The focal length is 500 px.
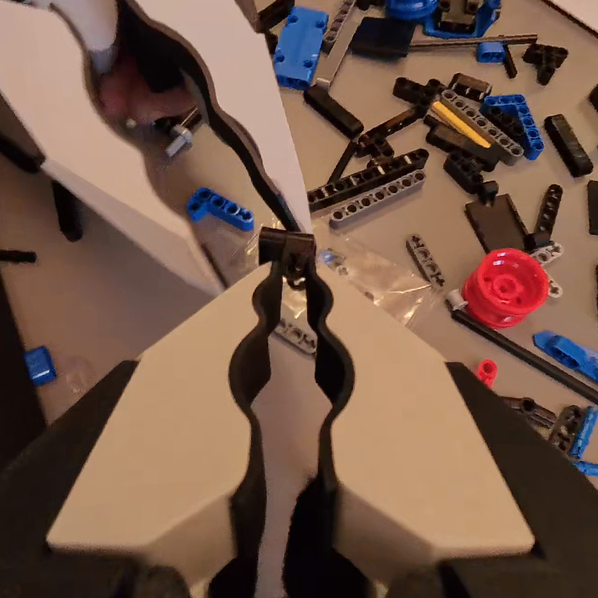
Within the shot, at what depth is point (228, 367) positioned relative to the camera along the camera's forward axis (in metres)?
0.092

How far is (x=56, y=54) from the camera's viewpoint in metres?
0.138

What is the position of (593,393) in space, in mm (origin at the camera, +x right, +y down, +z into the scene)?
(125, 41, 211)

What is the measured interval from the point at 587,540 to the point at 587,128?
0.909ft

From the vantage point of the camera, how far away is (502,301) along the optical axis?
0.220m

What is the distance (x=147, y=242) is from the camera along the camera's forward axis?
149 millimetres

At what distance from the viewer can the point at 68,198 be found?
0.761 feet

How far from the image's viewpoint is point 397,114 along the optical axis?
277 millimetres

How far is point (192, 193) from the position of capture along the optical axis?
0.248 metres

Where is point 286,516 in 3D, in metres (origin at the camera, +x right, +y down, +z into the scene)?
(-0.005, 0.084, 0.188)

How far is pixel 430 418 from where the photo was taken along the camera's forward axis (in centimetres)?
8.2

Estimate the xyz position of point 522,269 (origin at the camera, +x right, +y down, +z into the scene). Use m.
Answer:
(0.098, -0.012, 0.221)

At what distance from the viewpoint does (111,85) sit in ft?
0.597
